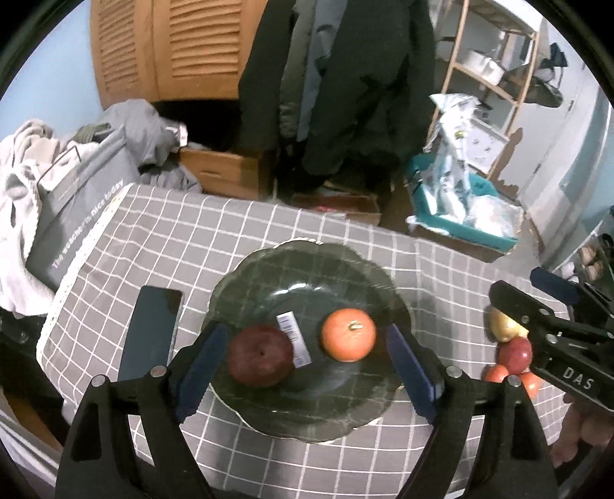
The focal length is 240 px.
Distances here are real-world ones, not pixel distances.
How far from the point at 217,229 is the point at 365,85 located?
390 mm

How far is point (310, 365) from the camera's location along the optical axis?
26.9 cm

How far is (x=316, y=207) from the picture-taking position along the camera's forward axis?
776 millimetres

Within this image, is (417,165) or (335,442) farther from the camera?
(417,165)

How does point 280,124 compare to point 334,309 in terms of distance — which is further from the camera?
point 280,124

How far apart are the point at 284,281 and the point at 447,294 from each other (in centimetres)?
26.4

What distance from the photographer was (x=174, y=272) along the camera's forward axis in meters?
0.316

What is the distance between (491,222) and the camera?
0.506 meters

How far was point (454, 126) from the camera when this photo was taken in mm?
379

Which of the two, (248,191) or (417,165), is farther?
(248,191)

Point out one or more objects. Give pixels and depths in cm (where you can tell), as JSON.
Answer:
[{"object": "yellow fruit", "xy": [503, 326], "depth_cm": 27.3}, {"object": "plate", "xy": [269, 269], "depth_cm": 31.4}, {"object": "white barcode sticker", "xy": [294, 338]}, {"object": "dark phone", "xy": [152, 326], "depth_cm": 25.8}, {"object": "grey checked tablecloth", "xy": [192, 238], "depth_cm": 34.5}, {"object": "dark red apple", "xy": [260, 360], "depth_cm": 21.5}]

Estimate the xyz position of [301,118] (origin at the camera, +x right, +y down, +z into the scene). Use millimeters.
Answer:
(-10, -318, 467)

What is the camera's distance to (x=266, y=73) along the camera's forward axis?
40.3 centimetres

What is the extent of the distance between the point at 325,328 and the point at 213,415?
0.560 ft

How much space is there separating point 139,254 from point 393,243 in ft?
1.367

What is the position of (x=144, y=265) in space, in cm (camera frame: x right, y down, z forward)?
(-25.3, 1.0, 30.9)

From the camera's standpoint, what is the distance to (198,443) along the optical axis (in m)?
0.186

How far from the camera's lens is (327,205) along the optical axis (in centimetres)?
77.8
